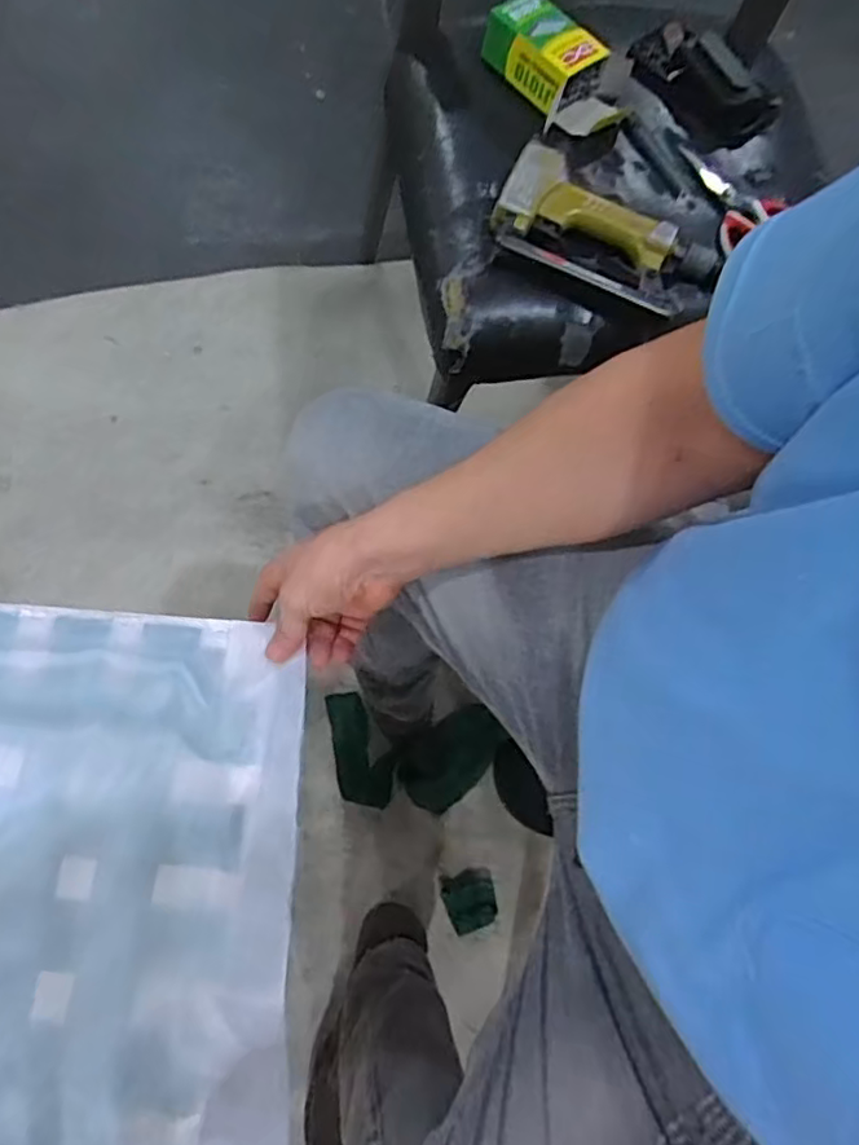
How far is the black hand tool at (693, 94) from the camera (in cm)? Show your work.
Opposite edges: (655, 28), (754, 138)
Real span across the line of sight: about 15.9 cm
Span in the image = sqrt((754 - 655)^2 + (138 - 28)^2) = 148 px
Focal length: about 730 px
Depth = focal length * real span / span in the image = 730 * 15.9 / 148 = 78.4 cm
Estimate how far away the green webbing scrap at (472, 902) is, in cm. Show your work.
Opposite edges: (461, 870), (479, 932)
Real span across the line of sight: about 8.1 cm
Span in the image = sqrt((479 - 461)^2 + (932 - 870)^2) = 65 px
Depth = focal length * real span / span in the image = 730 * 8.1 / 65 = 91.0 cm
